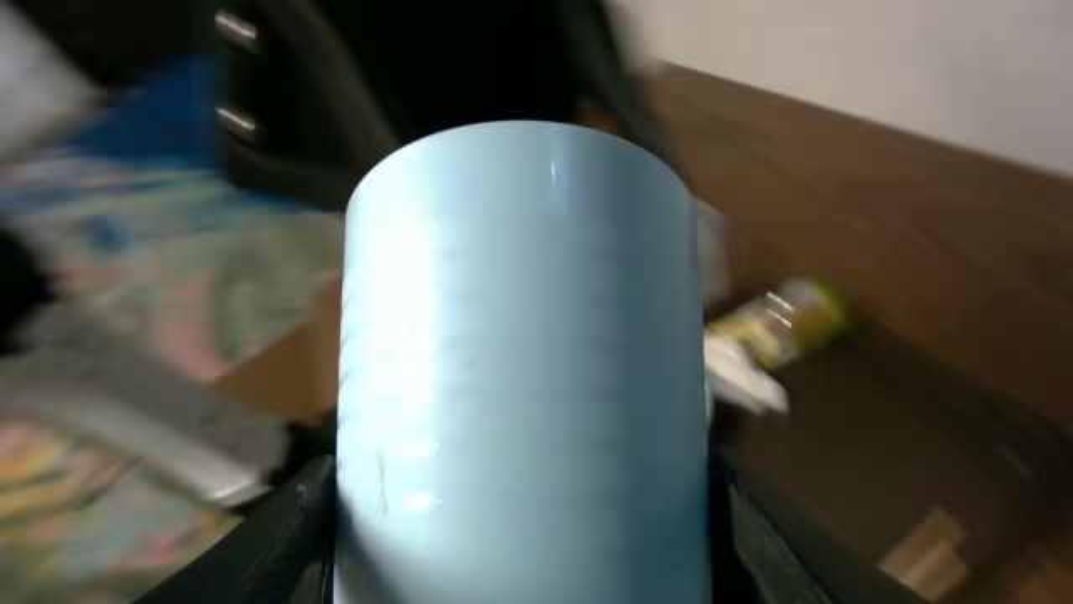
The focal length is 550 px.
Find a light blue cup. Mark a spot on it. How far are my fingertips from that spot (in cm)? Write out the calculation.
Where the fingertips would meet: at (530, 499), depth ≈ 9.5 cm
Light blue cup: at (523, 479), depth ≈ 7.3 cm
Ahead = object depth − fingertip depth = 7.3 − 9.5 = -2.2 cm
Right of the fingertips ≈ -0.1 cm
Down from the fingertips ≈ -1.1 cm
Total distance = √(ahead² + right² + down²) = √((-2.2)² + (-0.1)² + (-1.1)²) = 2.5 cm
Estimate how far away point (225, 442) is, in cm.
42.3
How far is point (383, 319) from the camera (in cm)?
8.4
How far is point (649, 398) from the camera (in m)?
0.08
